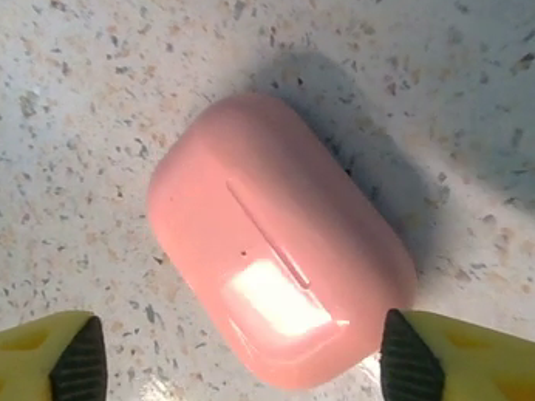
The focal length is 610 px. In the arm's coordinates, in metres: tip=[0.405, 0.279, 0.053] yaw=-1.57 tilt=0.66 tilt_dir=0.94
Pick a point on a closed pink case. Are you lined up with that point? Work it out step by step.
Closed pink case: at (279, 233)
Where the gripper would land if lowered vertically: (311, 290)
Error right in the picture ≈ -0.007 m
Error up in the picture ≈ 0.010 m
Picture right, in the arm's axes = (cos(yaw), sin(yaw)) = (cos(-1.57), sin(-1.57)) = (0.001, -1.000)
Picture up, in the arm's axes = (-sin(yaw), cos(yaw)) = (1.000, 0.001)
Move = error right * picture right + error up * picture up = -0.007 * (0.001, -1.000) + 0.010 * (1.000, 0.001) = (0.010, 0.007) m
Target = tip + move = (0.405, 0.279) + (0.010, 0.007) = (0.415, 0.286) m
Length of the move = sqrt(0.010^2 + 0.007^2) = 0.012 m
Lined up (within 0.02 m)? 0.012 < 0.02, so yes
